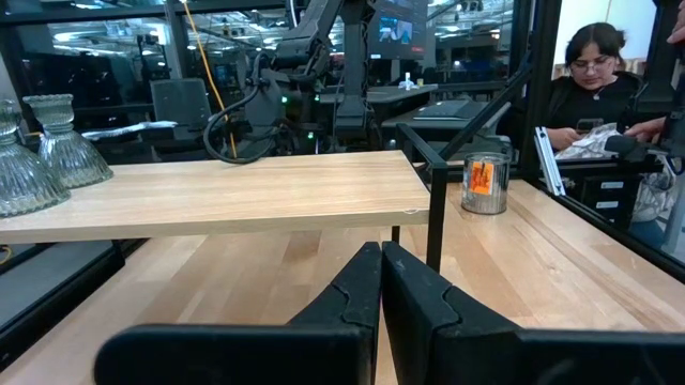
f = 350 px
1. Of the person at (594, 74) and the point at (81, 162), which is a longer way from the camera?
person at (594, 74)
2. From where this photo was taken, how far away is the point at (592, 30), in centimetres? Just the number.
124.9
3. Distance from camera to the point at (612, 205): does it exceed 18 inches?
yes
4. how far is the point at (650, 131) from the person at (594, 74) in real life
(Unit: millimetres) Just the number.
695
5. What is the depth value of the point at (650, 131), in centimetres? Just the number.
72.6
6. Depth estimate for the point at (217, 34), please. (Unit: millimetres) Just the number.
3101
